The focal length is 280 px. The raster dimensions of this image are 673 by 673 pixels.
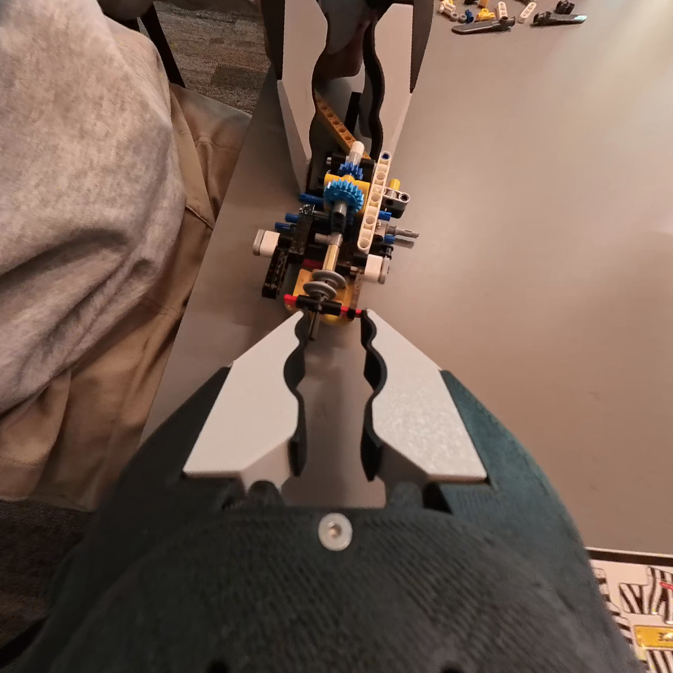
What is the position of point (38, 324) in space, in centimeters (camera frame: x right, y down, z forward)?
(-15.7, -0.6, 14.8)

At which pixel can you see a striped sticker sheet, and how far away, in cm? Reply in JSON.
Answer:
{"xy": [641, 600], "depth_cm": 14.5}

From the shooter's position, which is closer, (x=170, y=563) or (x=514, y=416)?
(x=170, y=563)

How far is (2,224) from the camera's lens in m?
0.125

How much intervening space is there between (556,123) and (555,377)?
234 mm

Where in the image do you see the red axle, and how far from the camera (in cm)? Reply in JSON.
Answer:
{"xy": [346, 310], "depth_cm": 15.2}

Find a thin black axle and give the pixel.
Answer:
[313,324]

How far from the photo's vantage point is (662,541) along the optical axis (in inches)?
6.07

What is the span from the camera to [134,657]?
38mm

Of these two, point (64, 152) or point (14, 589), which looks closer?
point (64, 152)

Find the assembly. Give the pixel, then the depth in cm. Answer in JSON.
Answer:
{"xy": [342, 218], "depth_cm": 14.9}

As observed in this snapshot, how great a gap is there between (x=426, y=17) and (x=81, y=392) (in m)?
0.324

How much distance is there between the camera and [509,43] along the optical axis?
283 millimetres

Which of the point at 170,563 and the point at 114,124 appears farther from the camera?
the point at 114,124

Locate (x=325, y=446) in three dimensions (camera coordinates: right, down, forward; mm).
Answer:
(-7, 63, 162)

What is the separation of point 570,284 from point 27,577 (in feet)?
4.127

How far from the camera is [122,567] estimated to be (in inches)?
1.91

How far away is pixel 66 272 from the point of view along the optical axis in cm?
15.4

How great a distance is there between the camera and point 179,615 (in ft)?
0.134

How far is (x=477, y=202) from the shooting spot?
221 millimetres

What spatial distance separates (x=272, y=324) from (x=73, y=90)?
0.150m
